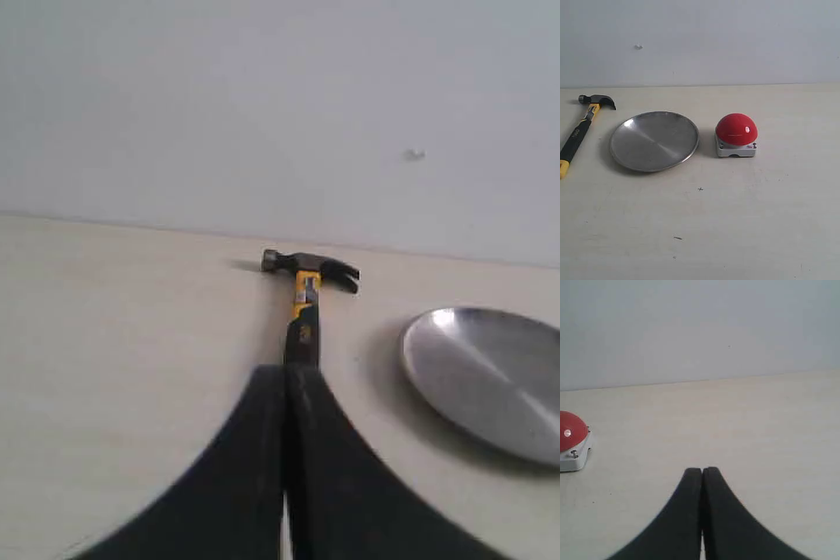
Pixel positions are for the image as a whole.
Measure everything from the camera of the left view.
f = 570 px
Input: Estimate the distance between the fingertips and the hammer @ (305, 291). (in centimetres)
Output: 43.8 centimetres
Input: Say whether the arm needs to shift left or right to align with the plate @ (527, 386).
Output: right
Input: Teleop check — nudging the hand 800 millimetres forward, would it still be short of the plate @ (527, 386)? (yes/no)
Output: no
